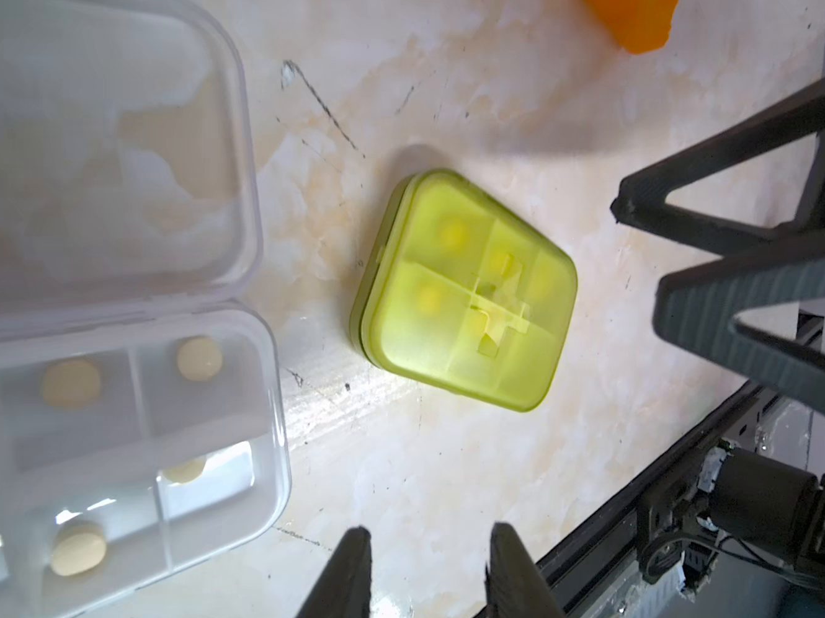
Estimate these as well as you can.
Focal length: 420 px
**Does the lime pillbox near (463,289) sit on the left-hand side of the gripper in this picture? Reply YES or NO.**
NO

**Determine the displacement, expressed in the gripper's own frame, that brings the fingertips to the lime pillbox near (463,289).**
right 1.5 cm, up 3.0 cm and forward 7.8 cm

